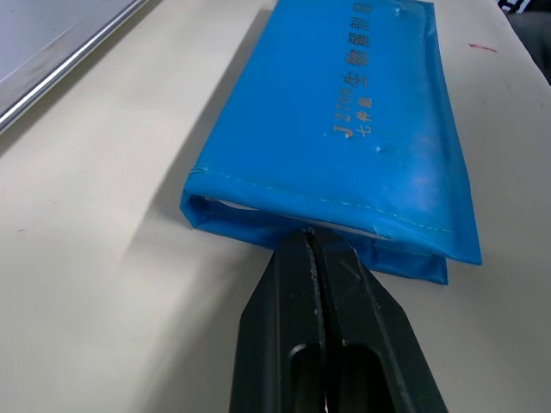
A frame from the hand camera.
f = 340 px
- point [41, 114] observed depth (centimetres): 13
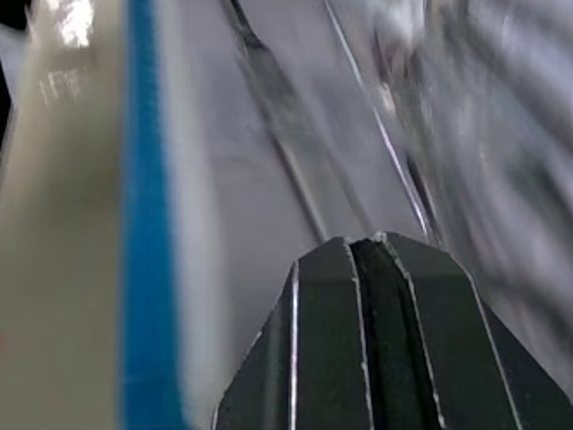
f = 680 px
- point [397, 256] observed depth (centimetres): 8
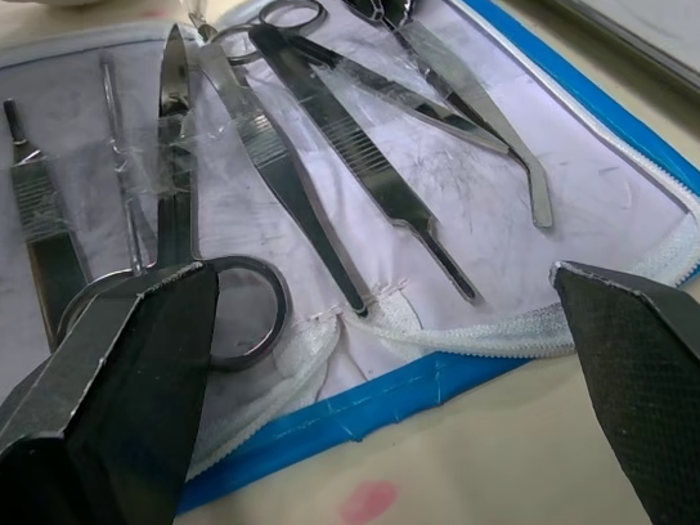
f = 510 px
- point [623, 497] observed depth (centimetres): 8
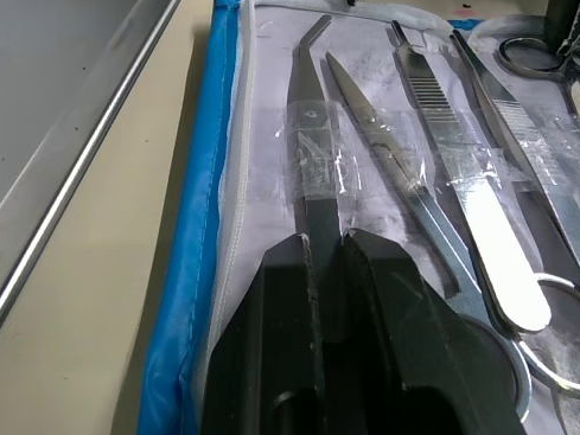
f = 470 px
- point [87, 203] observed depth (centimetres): 12
